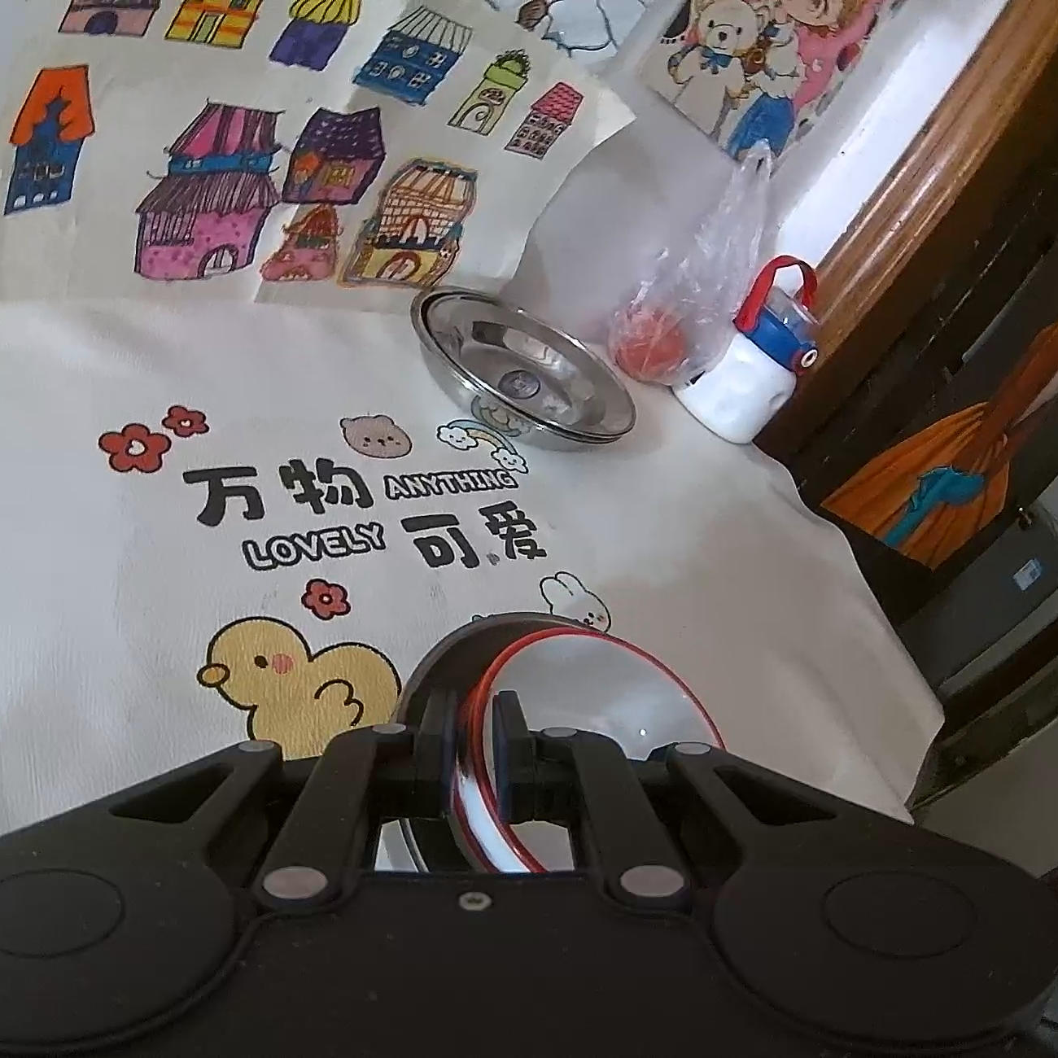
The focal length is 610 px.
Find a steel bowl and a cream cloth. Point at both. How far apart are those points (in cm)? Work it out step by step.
Steel bowl: at (515, 373), depth ≈ 42.0 cm
Cream cloth: at (22, 608), depth ≈ 16.5 cm
Difference in the image plane ≈ 23.7 cm
Depth difference = 42.0 - 16.5 = 25.5 cm
Straight-line distance = √(difference in the image plane² + depth difference²) = √(23.7² + 25.5²) = 34.8 cm
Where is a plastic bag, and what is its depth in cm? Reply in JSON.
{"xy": [673, 328], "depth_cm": 50.8}
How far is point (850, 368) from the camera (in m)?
0.65
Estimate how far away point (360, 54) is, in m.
0.24
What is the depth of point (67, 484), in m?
0.20
